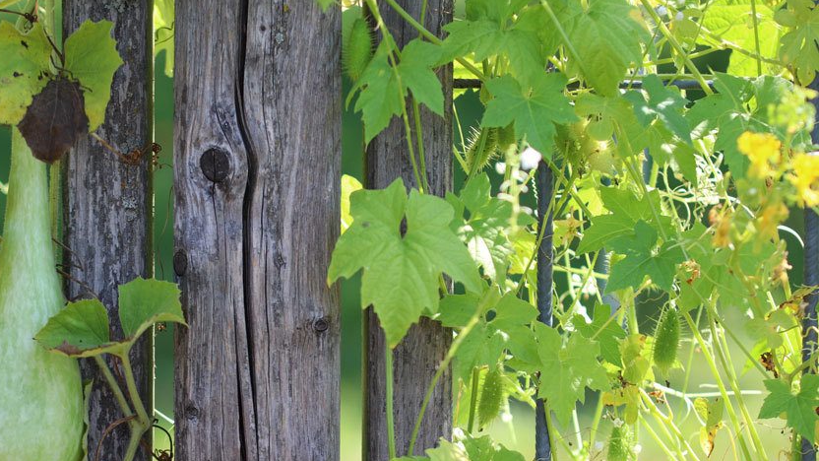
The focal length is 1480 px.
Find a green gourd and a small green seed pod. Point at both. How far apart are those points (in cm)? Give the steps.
Green gourd: pixel (14, 380), depth: about 73.1 cm
Small green seed pod: pixel (355, 44), depth: about 75.8 cm
Gap across the image: about 24.0 cm
Depth gap = 75.8 - 73.1 = 2.7 cm
Total distance = sqrt(gap across the image^2 + depth gap^2) = sqrt(24.0^2 + 2.7^2) = 24.2 cm
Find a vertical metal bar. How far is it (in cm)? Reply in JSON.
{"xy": [541, 424], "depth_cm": 83.5}
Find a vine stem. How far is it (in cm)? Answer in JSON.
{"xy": [129, 456], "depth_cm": 75.9}
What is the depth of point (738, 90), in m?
0.777
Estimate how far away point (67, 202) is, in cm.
78.5
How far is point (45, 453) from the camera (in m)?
0.730
